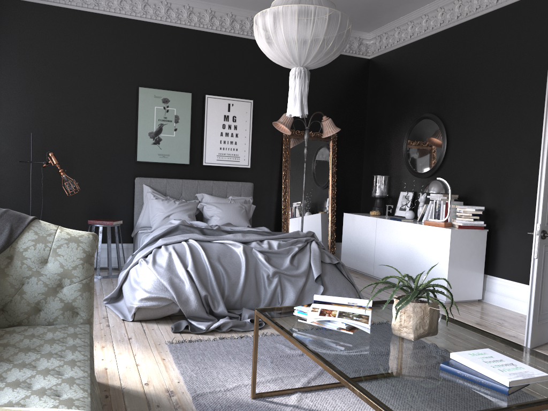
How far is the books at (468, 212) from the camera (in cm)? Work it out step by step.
Endpoints: (456, 210), (482, 212)
Actual size: about 31.1 cm
Size in the image = sqrt((482 - 456)^2 + (212 - 210)^2) = 26 px
Focal length: about 470 px
Distance from the camera = focal length * actual size / size in the image = 470 * 31.1 / 26 = 562.2 cm
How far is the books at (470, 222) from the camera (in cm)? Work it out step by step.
Endpoints: (453, 221), (484, 223)
Actual size: about 36.9 cm
Size in the image = sqrt((484 - 453)^2 + (223 - 221)^2) = 31 px
Distance from the camera = focal length * actual size / size in the image = 470 * 36.9 / 31 = 559.5 cm
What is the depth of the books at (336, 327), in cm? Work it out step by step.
Endpoints: (298, 319), (369, 333)
Actual size: about 38.5 cm
Size in the image = sqrt((369 - 298)^2 + (333 - 319)^2) = 72 px
Distance from the camera = focal length * actual size / size in the image = 470 * 38.5 / 72 = 251.3 cm
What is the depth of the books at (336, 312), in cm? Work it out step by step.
Endpoints: (311, 305), (371, 320)
Actual size: about 32.9 cm
Size in the image = sqrt((371 - 311)^2 + (320 - 305)^2) = 62 px
Distance from the camera = focal length * actual size / size in the image = 470 * 32.9 / 62 = 249.4 cm
